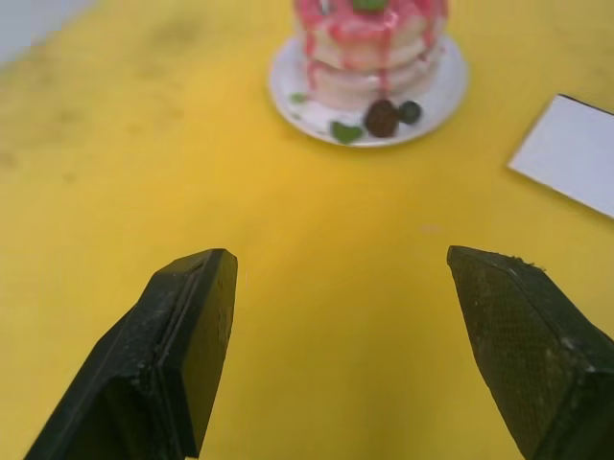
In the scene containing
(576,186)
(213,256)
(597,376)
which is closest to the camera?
(597,376)

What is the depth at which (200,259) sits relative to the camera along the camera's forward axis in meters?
0.083

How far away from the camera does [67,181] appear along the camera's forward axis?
228 millimetres

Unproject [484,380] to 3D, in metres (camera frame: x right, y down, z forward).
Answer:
(0.040, 0.033, 0.083)

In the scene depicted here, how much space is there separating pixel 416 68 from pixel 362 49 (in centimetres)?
4.0

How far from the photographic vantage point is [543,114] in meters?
0.205

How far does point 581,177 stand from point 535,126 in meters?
0.036

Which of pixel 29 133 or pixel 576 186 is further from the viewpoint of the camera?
pixel 29 133

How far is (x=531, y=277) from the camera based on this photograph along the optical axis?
0.074m

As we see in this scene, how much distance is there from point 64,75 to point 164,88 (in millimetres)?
83

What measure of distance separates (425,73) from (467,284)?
0.518 feet

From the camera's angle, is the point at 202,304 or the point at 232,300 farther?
the point at 232,300

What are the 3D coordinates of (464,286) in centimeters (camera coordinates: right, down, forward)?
(4.0, 1.4, 9.4)

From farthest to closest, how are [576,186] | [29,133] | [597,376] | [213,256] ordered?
[29,133], [576,186], [213,256], [597,376]

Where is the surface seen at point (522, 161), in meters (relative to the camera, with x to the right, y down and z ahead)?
(0.112, -0.036, 0.195)

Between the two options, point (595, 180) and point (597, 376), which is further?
point (595, 180)

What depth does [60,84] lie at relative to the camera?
0.879 ft

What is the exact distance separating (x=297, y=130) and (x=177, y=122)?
0.078 metres

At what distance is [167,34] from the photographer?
283mm

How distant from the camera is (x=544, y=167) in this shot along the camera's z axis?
0.627 feet

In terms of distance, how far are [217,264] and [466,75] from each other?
0.202 metres

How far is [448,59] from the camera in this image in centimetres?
22.6

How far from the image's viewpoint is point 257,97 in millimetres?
242
